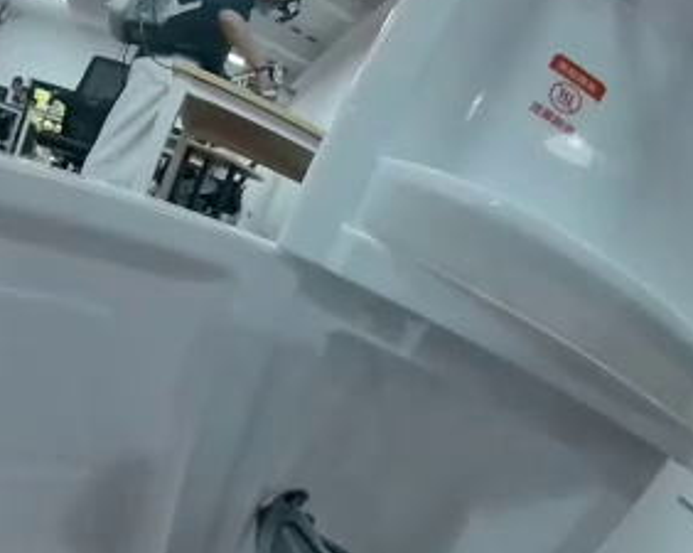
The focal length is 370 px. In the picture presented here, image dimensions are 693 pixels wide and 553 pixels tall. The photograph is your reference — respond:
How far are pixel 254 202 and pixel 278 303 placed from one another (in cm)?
329.5

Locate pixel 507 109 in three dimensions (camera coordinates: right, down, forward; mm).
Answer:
(79, -90, 186)

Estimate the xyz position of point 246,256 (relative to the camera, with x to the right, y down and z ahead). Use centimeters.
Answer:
(-4.6, -1.0, 17.6)

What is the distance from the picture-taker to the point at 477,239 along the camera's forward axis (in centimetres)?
14.2

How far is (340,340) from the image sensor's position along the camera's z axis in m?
0.210

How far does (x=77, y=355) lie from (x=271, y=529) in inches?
6.63

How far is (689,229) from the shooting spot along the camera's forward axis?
17.1 cm

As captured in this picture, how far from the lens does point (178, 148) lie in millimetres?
1670

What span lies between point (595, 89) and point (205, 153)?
2.621 meters

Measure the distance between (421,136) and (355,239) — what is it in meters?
0.059

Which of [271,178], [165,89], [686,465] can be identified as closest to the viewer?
[686,465]

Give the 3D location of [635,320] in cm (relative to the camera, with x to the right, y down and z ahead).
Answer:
(11.3, 1.0, 12.4)

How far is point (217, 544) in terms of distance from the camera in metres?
0.214

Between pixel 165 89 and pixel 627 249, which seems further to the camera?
pixel 165 89

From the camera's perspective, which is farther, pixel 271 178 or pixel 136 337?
pixel 271 178

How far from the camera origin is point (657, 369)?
13.2 centimetres

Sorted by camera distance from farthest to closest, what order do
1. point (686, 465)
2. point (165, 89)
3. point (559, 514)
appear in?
point (165, 89)
point (559, 514)
point (686, 465)

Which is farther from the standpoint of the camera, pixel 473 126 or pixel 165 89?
pixel 165 89

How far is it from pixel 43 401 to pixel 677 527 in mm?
809

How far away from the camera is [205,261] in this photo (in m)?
0.170

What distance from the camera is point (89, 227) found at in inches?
5.66

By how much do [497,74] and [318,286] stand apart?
5.60 inches

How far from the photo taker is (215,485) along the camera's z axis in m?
0.203
